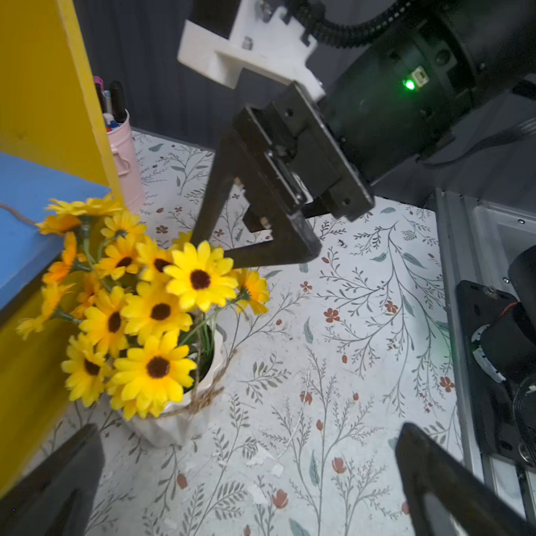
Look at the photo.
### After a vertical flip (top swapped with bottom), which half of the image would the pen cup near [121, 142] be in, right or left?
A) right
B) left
B) left

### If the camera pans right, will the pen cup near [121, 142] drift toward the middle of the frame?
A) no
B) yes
A) no

